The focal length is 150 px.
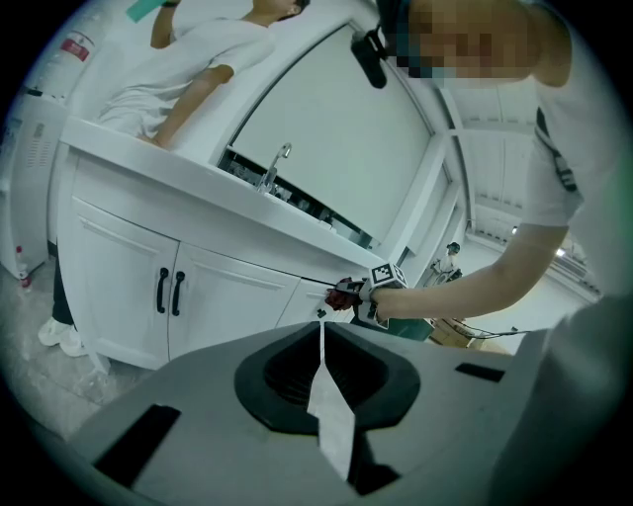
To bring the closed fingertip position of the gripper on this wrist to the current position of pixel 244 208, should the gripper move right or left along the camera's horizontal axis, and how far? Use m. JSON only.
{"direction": "left", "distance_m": 0.129}

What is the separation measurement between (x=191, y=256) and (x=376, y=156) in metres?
1.358

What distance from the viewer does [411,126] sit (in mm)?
1112

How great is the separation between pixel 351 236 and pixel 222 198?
159.7cm

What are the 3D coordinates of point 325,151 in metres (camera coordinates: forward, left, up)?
(0.889, -0.051, 0.661)

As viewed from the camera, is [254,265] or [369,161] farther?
[369,161]

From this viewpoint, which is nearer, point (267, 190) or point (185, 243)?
point (185, 243)

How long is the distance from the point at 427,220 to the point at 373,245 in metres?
1.137

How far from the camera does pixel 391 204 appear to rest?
1.343 meters

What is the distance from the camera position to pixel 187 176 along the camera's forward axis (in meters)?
0.165

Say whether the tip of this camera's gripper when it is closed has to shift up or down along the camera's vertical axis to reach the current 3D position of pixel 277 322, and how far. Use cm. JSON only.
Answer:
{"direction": "down", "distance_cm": 15.6}

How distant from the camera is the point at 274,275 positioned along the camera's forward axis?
0.339 meters

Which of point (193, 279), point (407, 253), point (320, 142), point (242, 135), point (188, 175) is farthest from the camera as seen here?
point (407, 253)

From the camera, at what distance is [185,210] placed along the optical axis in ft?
0.661

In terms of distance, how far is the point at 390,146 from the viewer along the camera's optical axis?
3.581ft

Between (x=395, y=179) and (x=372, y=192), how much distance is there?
0.328 meters

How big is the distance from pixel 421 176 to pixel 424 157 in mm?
272

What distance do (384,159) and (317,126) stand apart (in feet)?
2.146

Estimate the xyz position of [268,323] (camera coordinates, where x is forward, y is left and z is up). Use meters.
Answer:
(0.386, 0.140, -0.207)

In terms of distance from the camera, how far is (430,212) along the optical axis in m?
1.854

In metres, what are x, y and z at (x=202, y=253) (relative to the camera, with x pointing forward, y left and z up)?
(0.244, 0.222, -0.006)

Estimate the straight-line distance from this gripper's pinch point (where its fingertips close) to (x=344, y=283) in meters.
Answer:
0.346

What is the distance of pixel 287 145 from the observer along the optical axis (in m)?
0.494

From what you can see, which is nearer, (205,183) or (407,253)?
(205,183)

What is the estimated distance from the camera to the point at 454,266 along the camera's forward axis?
6.343 ft

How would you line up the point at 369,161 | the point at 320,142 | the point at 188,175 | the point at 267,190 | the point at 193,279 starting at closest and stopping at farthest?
the point at 188,175 → the point at 193,279 → the point at 267,190 → the point at 320,142 → the point at 369,161

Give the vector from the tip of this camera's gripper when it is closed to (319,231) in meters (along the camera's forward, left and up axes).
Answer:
(0.205, 0.004, 0.094)
